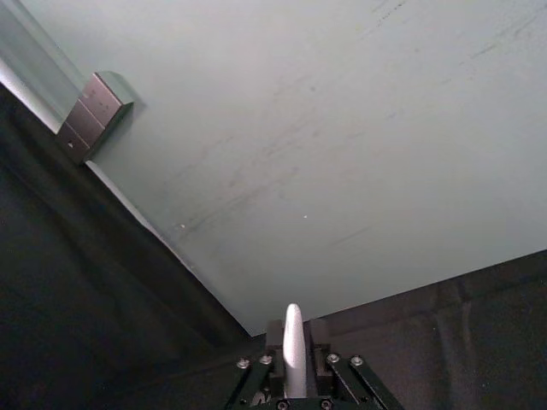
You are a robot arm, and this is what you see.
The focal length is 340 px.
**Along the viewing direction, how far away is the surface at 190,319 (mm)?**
956 millimeters

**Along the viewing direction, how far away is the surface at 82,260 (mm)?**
864 millimeters

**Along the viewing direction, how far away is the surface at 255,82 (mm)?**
647 millimeters

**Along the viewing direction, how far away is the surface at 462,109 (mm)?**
549 millimeters

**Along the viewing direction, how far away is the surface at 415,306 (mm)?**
353 millimeters

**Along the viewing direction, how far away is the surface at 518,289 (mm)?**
295 millimeters

